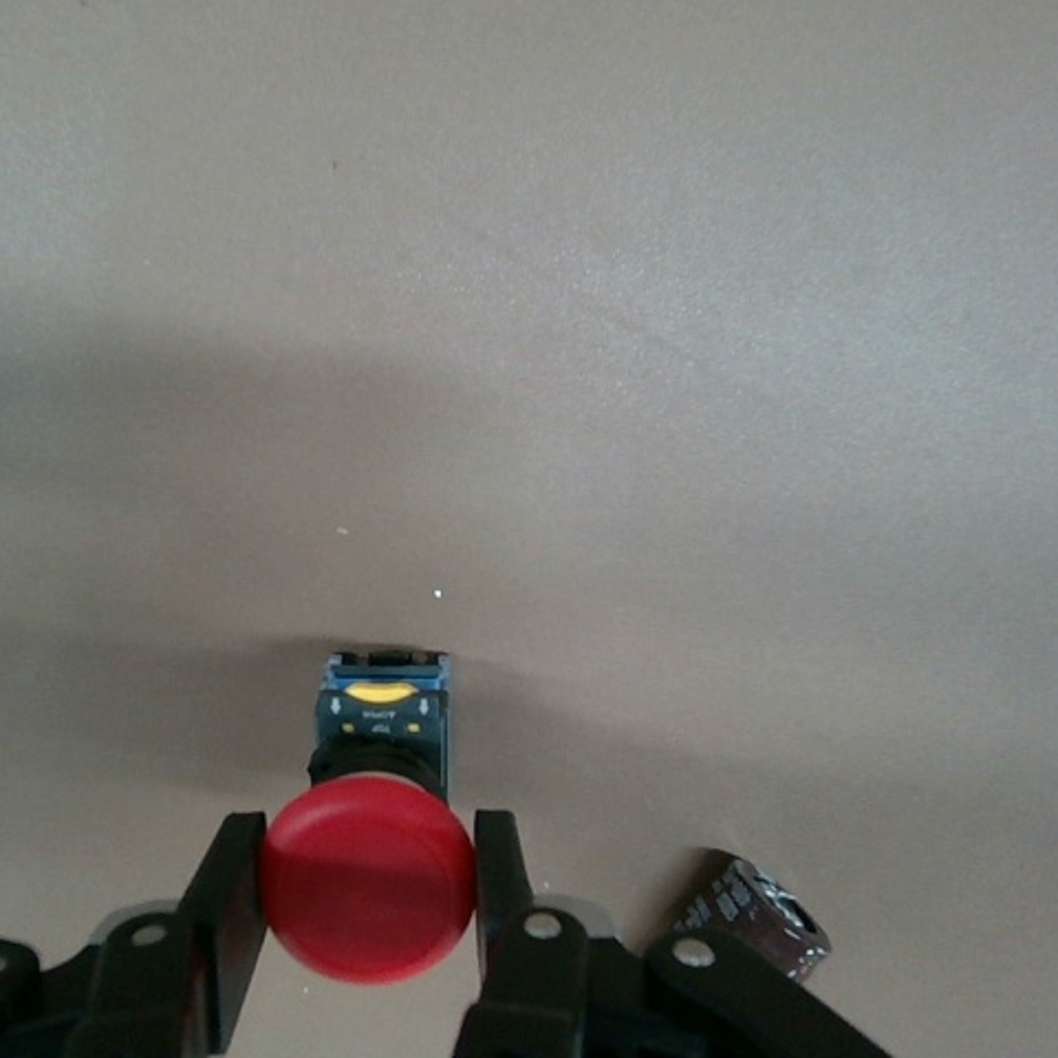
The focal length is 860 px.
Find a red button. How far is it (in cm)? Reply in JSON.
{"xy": [364, 860], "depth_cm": 14.1}
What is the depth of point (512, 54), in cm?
18.6
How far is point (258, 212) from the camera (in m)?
0.19
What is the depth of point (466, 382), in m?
0.20
